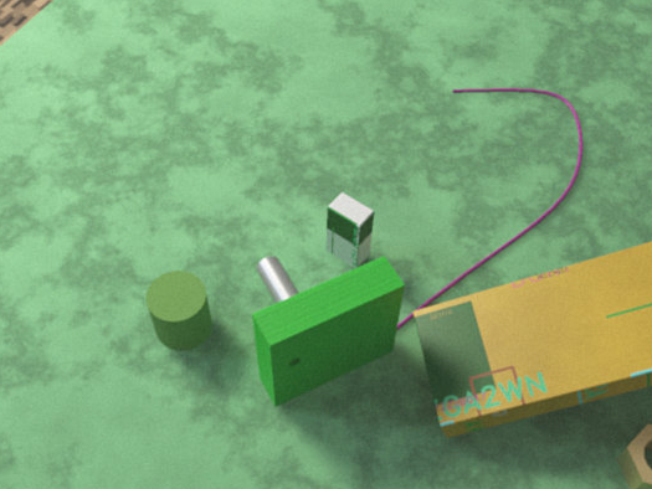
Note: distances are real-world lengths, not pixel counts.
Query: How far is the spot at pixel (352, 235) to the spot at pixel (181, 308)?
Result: 0.13 meters
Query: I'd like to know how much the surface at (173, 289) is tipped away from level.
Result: 0°
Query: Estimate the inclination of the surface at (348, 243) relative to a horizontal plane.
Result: 90°
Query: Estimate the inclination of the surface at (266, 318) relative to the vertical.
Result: 90°
